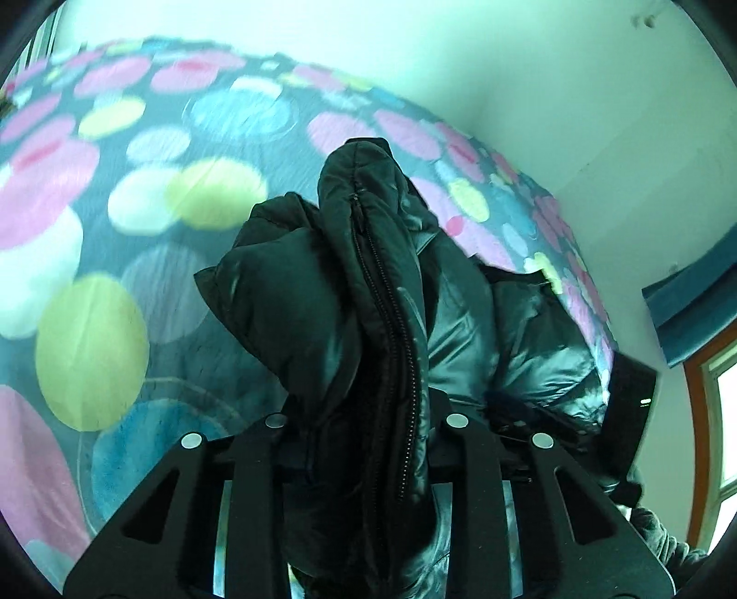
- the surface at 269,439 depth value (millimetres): 70
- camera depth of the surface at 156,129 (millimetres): 218
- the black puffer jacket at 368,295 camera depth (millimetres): 100
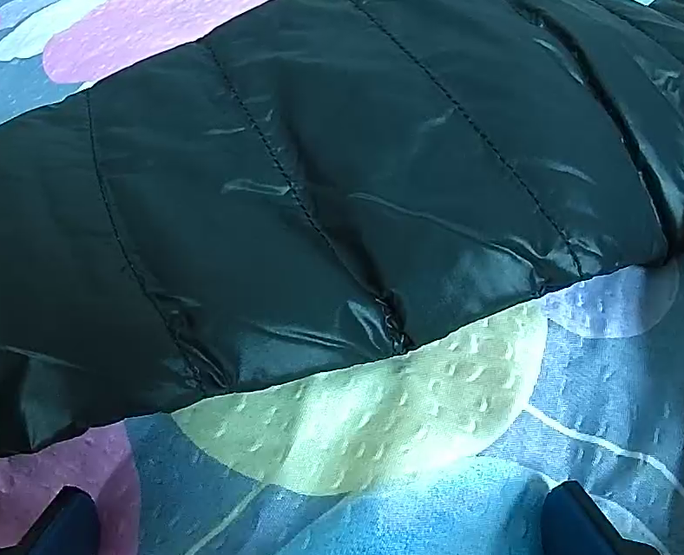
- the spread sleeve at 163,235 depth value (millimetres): 123
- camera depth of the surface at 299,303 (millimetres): 116
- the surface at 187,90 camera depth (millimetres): 161
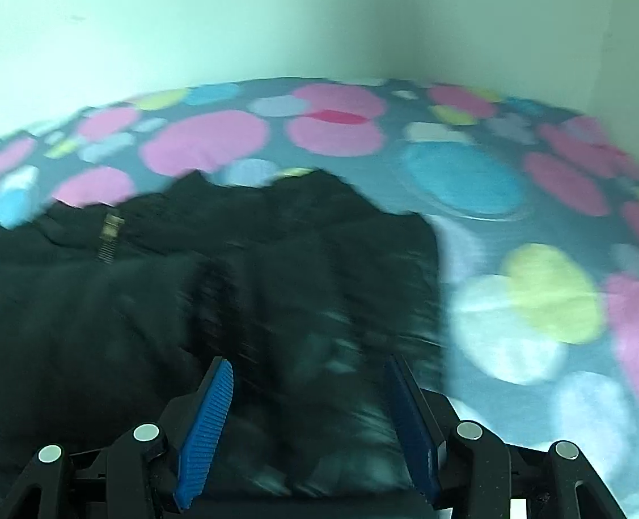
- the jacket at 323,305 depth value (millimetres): 203
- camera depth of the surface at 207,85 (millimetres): 537
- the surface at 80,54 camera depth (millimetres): 456
